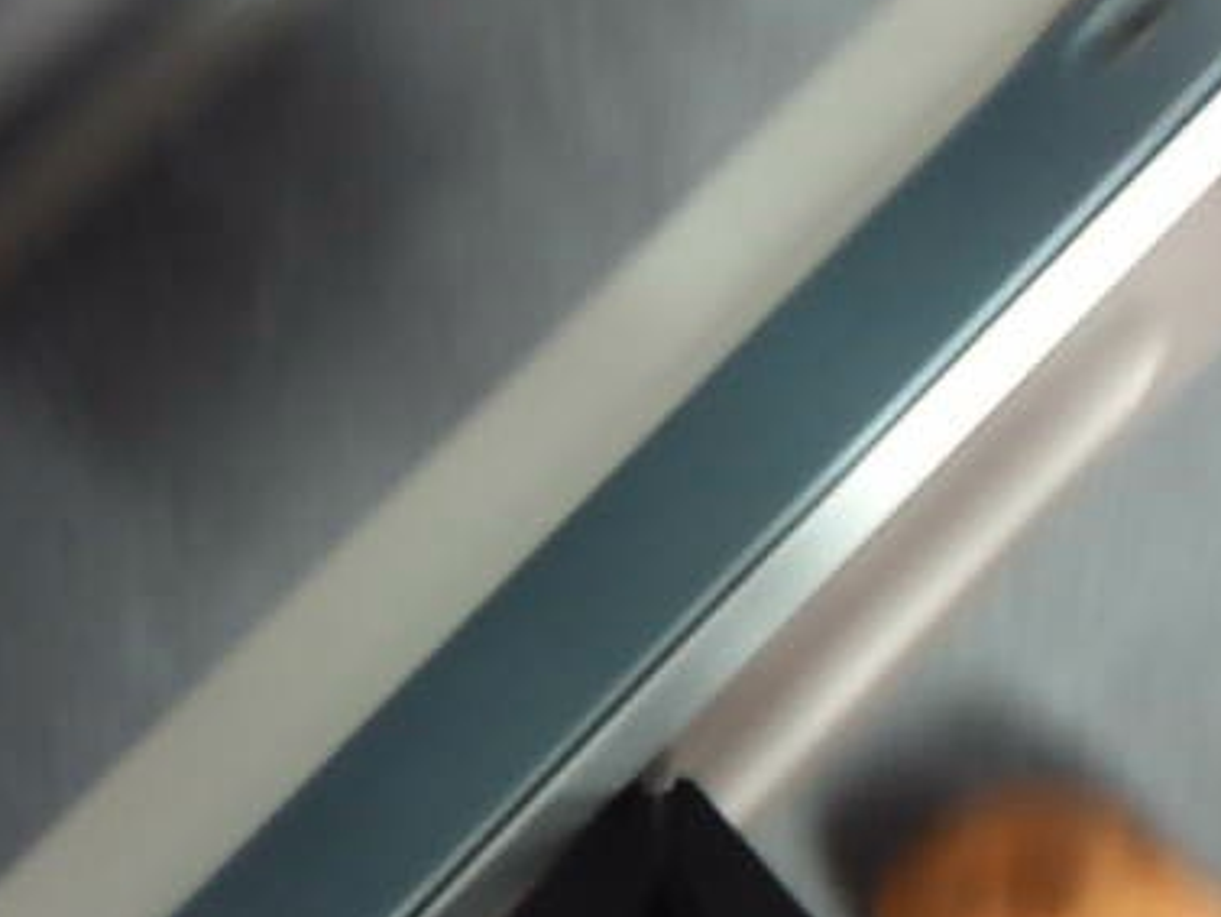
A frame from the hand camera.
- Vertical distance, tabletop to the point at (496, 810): 12.7 centimeters
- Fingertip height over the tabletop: 15.1 centimeters
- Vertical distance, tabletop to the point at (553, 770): 12.8 centimeters
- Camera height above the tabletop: 27.3 centimeters
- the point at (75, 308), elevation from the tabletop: 0.0 centimeters
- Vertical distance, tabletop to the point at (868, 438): 13.0 centimeters
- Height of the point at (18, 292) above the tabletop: 0.0 centimeters
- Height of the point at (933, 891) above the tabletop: 3.2 centimeters
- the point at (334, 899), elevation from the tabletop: 12.2 centimeters
